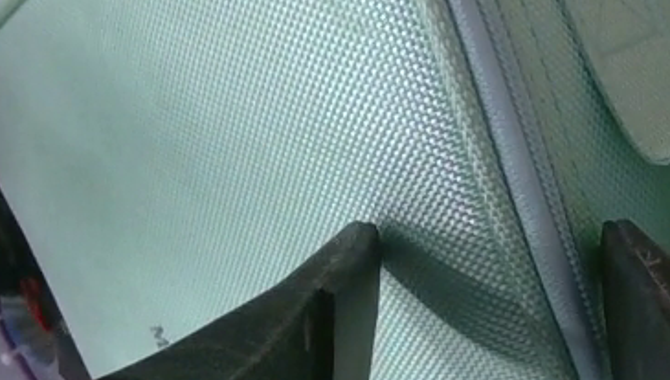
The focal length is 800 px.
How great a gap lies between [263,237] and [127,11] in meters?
0.059

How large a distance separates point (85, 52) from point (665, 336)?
0.165 metres

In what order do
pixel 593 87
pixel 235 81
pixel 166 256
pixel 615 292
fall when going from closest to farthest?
pixel 615 292 < pixel 593 87 < pixel 235 81 < pixel 166 256

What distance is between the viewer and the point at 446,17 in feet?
0.410

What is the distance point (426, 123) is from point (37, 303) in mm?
485

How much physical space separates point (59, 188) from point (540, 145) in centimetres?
17.4

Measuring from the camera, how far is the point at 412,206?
13.9cm

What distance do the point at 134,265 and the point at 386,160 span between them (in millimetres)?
117

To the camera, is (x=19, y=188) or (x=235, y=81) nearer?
(x=235, y=81)

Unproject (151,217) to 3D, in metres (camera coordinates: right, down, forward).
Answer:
(-0.045, 0.007, 0.216)

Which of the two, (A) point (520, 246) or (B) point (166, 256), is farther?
(B) point (166, 256)

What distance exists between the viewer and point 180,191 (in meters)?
0.198

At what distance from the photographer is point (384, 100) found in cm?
13.6

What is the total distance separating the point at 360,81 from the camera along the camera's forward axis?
0.139 m

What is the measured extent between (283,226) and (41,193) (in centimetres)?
12.9

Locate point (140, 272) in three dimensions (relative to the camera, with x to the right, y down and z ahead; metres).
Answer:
(-0.051, 0.022, 0.234)

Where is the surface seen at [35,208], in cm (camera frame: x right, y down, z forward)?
(-9.4, 0.6, 28.1)

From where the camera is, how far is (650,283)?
10.3cm

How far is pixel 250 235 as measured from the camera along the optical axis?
18.2cm

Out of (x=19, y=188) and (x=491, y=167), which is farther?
(x=19, y=188)

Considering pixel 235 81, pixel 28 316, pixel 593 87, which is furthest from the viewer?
pixel 28 316

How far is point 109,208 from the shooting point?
0.771 feet

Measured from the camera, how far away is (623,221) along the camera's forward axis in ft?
0.438
